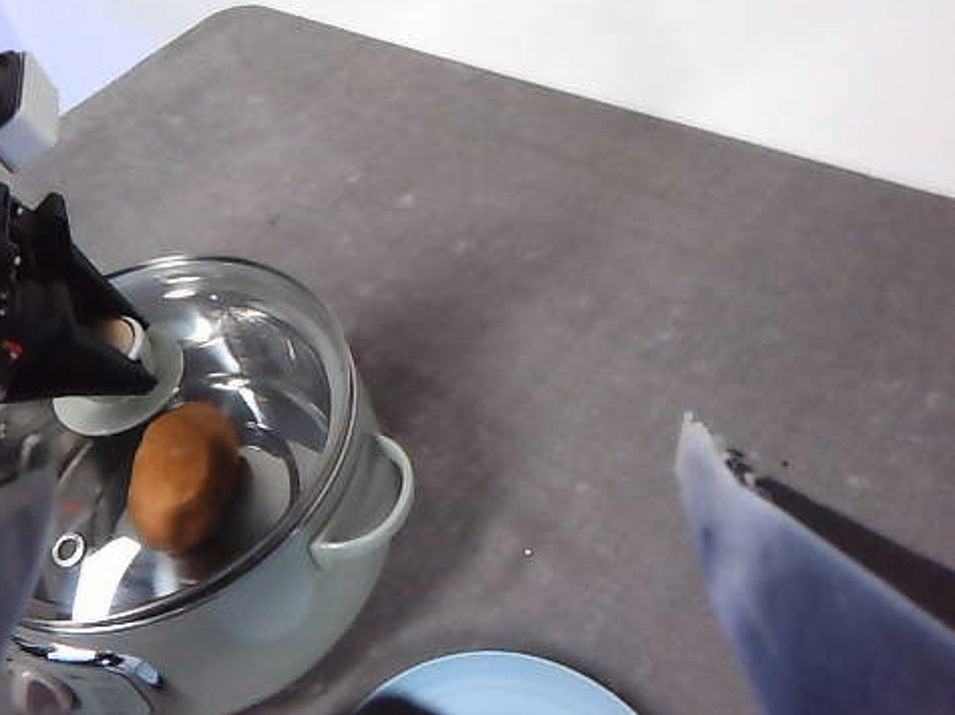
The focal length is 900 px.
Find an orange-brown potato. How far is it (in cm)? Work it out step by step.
Pixel: (187, 477)
Edges: (160, 551), (210, 402)
Size in pixels = sqrt((210 - 160)^2 + (551 - 402)^2) = 157 px
True size ≈ 9.0 cm
Distance = focal length * true size / size in pixels = 900 * 9.0 / 157 = 51.6 cm
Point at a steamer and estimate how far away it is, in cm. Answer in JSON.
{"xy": [288, 603], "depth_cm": 45.5}
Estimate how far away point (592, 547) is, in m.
0.547
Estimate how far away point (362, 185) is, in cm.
82.3
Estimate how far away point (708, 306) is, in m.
0.661
